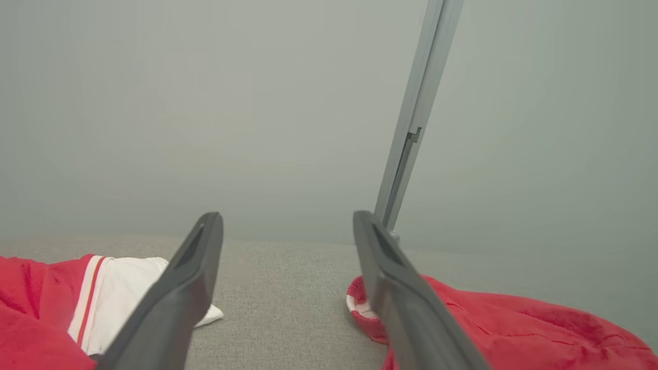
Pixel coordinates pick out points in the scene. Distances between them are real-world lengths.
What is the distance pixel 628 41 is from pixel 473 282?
69.5 centimetres

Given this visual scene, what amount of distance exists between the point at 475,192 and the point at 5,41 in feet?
3.24

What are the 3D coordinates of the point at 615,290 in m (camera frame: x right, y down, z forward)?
(0.413, 0.152, 0.509)

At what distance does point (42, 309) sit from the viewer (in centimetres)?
22.7

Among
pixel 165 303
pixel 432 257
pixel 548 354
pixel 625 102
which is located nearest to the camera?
pixel 165 303

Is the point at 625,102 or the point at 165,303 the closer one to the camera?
the point at 165,303

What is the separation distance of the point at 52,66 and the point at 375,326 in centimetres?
65.4

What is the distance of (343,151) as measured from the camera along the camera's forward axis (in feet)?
2.31

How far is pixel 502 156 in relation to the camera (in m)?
0.80

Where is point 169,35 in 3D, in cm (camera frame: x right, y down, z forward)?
(-27.6, -26.1, 54.6)

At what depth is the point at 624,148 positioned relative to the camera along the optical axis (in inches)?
33.57

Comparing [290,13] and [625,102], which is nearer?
[290,13]

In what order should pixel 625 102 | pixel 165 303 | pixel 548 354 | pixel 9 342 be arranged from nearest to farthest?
pixel 165 303, pixel 9 342, pixel 548 354, pixel 625 102

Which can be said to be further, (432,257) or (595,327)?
(432,257)

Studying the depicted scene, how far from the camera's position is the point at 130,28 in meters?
0.53

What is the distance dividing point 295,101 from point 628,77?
2.446ft

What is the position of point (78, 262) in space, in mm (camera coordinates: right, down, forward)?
(-234, 73, 289)

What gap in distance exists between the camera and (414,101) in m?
0.70

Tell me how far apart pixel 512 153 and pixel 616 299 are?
393mm

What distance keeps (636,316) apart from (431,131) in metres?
0.44

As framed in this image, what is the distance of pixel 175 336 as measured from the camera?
0.07 m

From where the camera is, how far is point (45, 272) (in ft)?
0.86

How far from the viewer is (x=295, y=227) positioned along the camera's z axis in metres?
0.75
